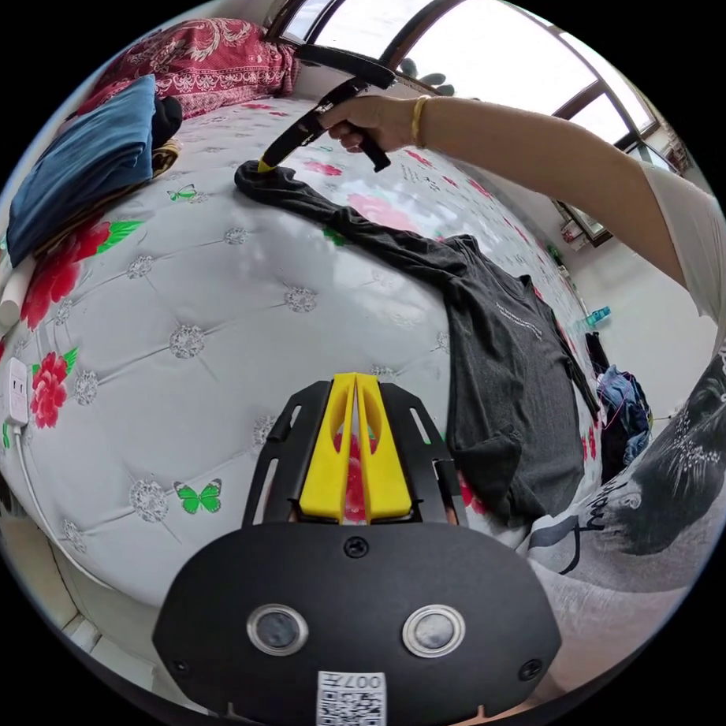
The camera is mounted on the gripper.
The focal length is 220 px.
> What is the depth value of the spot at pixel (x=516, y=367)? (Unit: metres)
Roughly 0.385 metres from the viewpoint.
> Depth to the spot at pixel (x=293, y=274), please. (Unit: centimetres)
It's roughly 25.9 centimetres from the lens.
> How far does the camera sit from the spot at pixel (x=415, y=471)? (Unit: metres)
Close to 0.070 metres.
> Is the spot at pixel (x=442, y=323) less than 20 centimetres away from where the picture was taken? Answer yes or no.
No.
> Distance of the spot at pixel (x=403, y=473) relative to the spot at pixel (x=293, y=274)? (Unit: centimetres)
About 26.1 centimetres.
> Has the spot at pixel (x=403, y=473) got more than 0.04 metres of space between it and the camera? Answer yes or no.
Yes.
